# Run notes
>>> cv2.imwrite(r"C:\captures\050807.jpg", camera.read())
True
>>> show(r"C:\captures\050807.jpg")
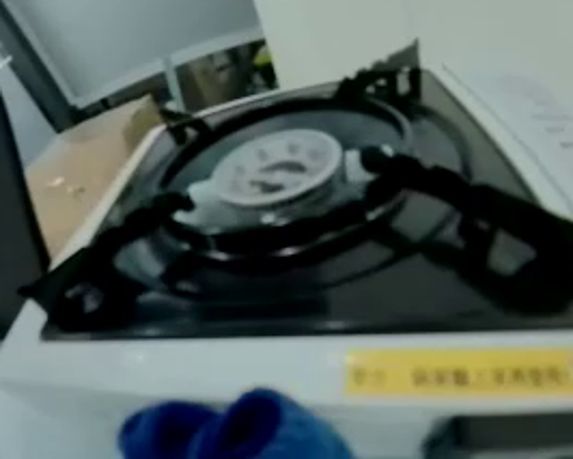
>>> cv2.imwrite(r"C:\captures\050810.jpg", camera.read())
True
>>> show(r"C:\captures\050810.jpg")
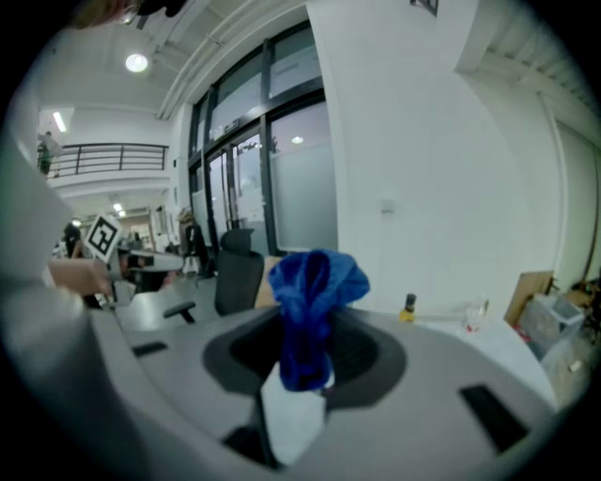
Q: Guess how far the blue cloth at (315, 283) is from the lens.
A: 9.3 cm
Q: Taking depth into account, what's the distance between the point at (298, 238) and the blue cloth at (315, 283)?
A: 163.5 cm
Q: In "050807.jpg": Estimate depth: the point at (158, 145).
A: 25.1 cm
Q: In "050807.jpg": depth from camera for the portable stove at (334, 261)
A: 11.6 cm
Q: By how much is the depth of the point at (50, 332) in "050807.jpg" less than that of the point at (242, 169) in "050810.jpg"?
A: 184.8 cm
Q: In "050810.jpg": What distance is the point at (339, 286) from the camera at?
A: 9.0 cm
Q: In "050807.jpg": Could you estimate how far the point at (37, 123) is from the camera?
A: 134.4 cm
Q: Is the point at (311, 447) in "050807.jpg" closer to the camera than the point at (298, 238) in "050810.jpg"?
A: Yes
